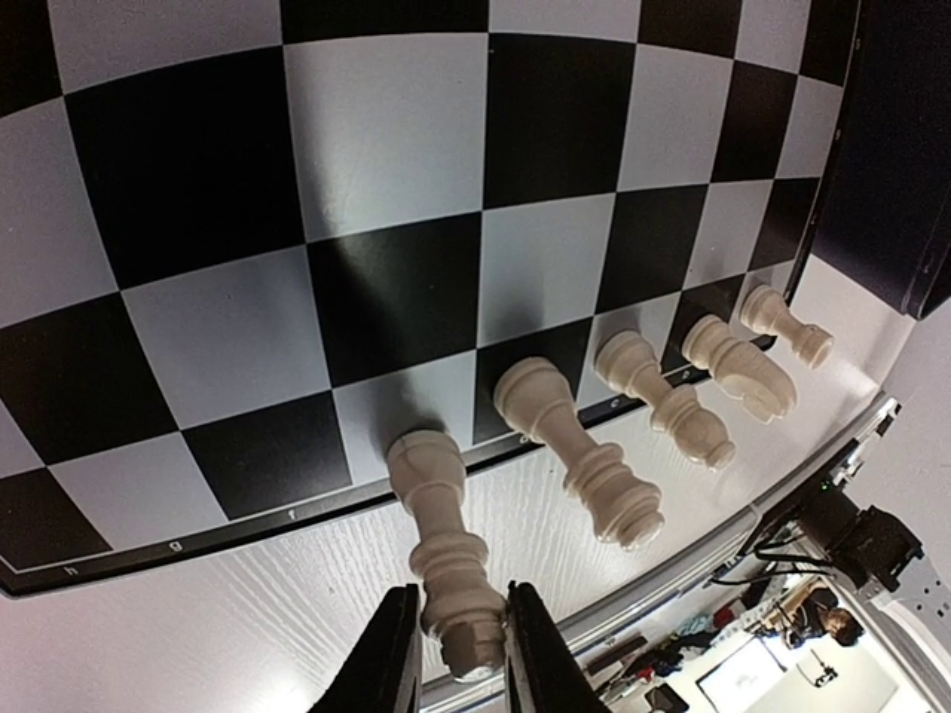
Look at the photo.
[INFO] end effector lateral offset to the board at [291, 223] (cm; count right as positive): -2.6
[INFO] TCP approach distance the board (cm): 1.4
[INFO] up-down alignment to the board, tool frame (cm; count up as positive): 7.3
